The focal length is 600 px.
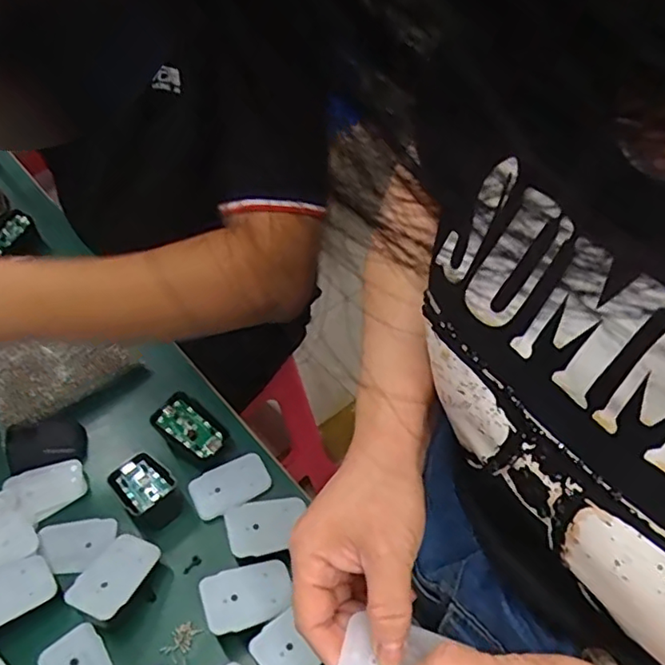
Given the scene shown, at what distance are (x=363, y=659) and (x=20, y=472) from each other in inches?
16.23

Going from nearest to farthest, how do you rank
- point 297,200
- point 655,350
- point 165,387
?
point 655,350, point 297,200, point 165,387

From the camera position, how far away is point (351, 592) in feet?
1.063

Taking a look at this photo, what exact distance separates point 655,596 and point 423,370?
160mm

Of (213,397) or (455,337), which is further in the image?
(213,397)

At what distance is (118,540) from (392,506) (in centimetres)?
30.0

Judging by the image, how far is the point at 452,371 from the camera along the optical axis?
11.51 inches

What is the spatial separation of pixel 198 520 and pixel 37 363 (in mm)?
226

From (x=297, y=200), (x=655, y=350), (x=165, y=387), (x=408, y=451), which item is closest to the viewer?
(x=655, y=350)

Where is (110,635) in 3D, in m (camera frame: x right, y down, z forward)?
(-0.176, 0.241, 0.473)

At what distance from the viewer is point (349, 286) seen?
4.706 feet

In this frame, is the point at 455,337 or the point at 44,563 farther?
the point at 44,563

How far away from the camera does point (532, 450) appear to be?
264 millimetres

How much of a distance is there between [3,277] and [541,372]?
0.386 m

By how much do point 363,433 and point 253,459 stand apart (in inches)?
10.62

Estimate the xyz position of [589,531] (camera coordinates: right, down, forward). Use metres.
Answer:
(0.106, 0.083, 0.247)

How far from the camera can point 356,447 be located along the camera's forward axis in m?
0.316

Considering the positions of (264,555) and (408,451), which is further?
(264,555)

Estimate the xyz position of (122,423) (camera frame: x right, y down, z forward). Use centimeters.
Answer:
(-21.4, 9.3, 60.8)

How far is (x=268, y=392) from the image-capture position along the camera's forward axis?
1.026m

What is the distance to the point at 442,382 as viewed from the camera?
12.00 inches

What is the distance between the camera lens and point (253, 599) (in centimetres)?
45.6

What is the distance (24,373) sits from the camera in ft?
1.924
